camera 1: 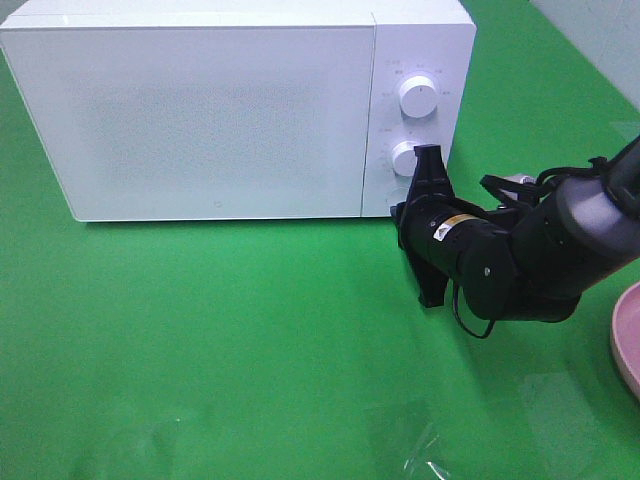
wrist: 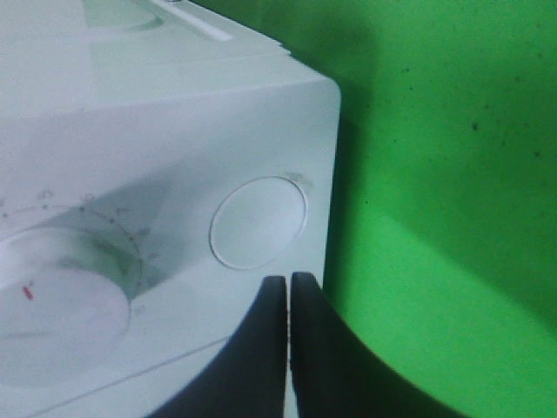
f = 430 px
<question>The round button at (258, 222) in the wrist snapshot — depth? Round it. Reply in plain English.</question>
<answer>Measured from the camera, the round button at (258, 222) in the wrist snapshot is 14 cm away.</answer>
